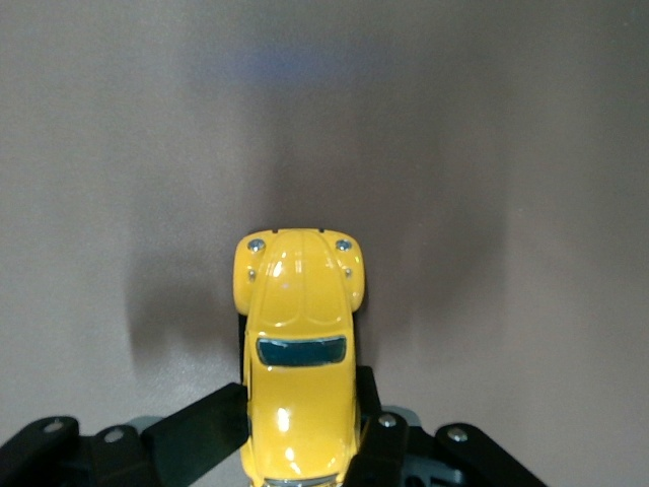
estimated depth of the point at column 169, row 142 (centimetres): 14.8
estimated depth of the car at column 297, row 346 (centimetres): 13.3
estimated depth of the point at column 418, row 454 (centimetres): 10.7
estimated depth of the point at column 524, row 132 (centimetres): 16.1
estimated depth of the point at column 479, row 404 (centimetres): 17.8
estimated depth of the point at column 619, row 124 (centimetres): 16.5
